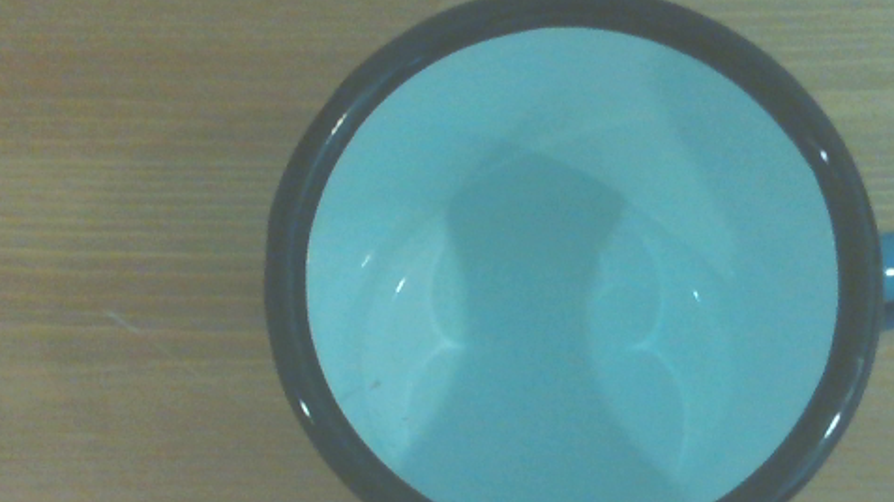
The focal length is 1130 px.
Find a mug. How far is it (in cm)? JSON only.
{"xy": [583, 278], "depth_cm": 24.4}
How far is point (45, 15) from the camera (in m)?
0.259
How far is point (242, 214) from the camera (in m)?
0.250
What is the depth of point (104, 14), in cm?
25.9
